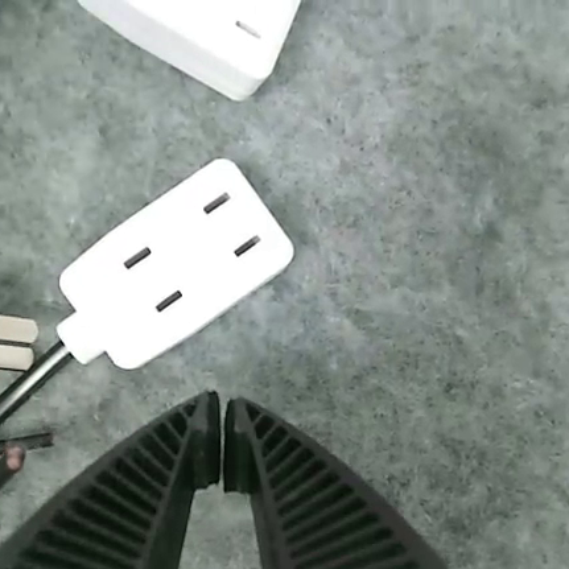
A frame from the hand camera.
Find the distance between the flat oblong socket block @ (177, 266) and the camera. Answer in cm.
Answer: 14.0cm
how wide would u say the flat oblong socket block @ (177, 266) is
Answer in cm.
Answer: 3.1cm
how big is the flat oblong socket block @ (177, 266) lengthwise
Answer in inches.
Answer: 2.3in
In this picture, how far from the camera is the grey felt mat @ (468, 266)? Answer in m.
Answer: 0.168m
